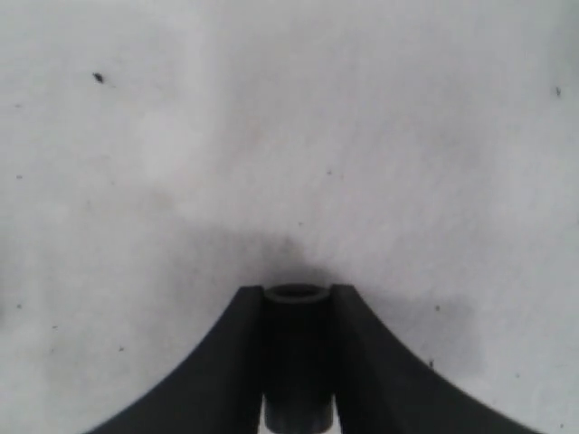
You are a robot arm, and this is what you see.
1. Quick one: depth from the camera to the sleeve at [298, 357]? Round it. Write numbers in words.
Ten centimetres.
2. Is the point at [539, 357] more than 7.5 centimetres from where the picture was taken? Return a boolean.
True
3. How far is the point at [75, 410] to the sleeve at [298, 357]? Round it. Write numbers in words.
Seven centimetres.
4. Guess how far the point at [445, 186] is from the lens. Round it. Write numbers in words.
Thirteen centimetres.
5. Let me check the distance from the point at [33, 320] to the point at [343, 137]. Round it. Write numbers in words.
Ten centimetres.
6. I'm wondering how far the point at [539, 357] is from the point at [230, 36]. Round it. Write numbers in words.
Thirteen centimetres.
